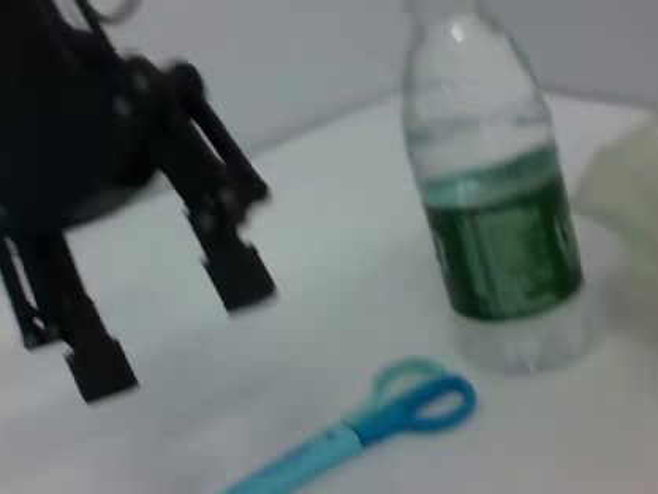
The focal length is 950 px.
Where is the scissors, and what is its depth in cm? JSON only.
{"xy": [408, 385], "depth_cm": 43.0}
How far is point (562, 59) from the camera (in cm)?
72.7
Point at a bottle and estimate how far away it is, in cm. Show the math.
Position in the image: (478, 132)
Edge pixels: (416, 176), (555, 139)
Size in pixels = √((555 − 416)² + (176 − 139)²) = 144 px
True size ≈ 5.7 cm
Depth = focal length × true size / size in pixels = 950 × 5.7 / 144 = 37.6 cm
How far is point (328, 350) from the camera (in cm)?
48.6
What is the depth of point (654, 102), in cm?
65.2
